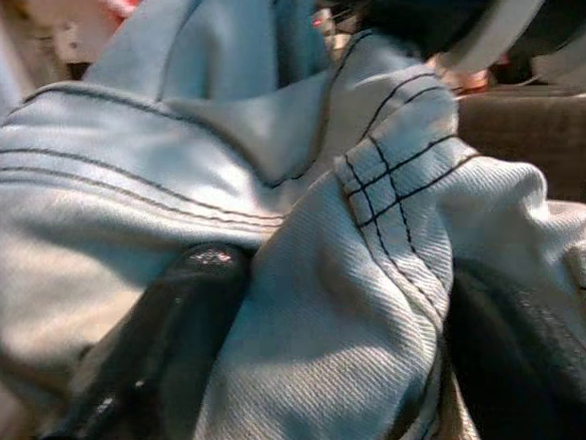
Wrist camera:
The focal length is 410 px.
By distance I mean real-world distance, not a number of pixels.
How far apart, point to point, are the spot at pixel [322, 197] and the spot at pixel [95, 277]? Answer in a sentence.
The distance separating the spot at pixel [322, 197] and the spot at pixel [95, 277] is roughly 0.050 m.
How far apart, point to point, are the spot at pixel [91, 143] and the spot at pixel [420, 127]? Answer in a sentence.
The distance separating the spot at pixel [91, 143] and the spot at pixel [420, 127] is roughly 0.075 m.
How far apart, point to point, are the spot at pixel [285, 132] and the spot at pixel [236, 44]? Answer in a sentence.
The distance separating the spot at pixel [285, 132] and the spot at pixel [236, 44] is roughly 0.030 m.
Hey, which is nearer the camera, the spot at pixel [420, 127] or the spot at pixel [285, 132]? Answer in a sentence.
Weighing the spot at pixel [420, 127] against the spot at pixel [285, 132] for camera distance, the nearer is the spot at pixel [420, 127].
